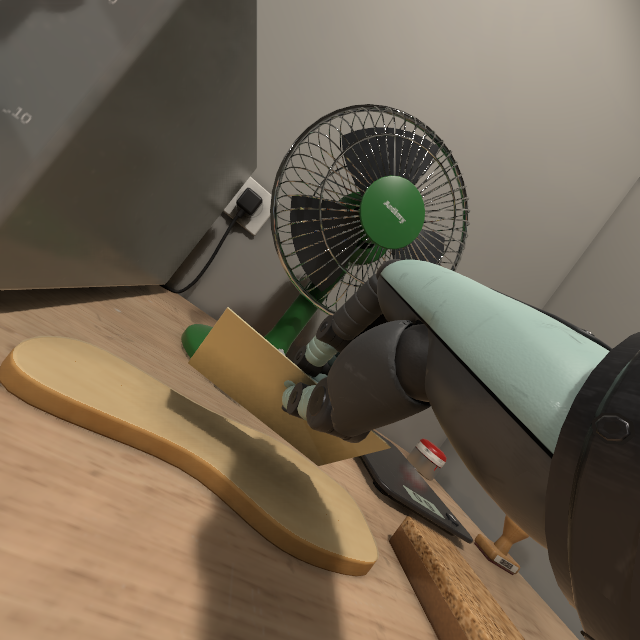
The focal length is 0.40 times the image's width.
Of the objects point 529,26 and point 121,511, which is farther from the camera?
point 529,26

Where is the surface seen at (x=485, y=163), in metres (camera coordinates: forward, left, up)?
(0.638, -0.383, 0.362)

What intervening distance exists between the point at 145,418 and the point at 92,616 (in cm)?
8.4

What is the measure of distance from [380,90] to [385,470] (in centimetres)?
69.6

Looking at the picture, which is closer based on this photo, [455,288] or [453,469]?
[455,288]

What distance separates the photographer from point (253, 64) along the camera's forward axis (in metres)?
0.227

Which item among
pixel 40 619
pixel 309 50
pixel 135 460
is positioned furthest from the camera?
pixel 309 50

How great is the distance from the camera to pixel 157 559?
4.28 inches

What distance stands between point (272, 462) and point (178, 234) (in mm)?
287

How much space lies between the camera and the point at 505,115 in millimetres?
633

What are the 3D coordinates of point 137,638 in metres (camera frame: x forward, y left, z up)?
(0.086, 0.057, -0.099)

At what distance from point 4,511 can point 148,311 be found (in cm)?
28.1

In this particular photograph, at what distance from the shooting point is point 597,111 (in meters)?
0.686

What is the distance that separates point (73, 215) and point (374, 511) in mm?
342

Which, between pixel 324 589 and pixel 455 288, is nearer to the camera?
pixel 455 288

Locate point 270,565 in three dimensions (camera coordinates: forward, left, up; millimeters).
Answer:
(141, 25, -125)

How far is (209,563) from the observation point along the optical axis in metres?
0.121

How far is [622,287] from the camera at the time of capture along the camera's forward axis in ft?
1.988

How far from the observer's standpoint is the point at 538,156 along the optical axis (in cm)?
66.6

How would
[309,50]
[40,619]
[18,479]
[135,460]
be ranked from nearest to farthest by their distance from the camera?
[40,619] → [18,479] → [135,460] → [309,50]

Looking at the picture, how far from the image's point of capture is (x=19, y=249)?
0.149 meters

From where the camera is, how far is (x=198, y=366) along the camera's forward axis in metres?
0.193

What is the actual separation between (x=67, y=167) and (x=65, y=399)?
0.381ft
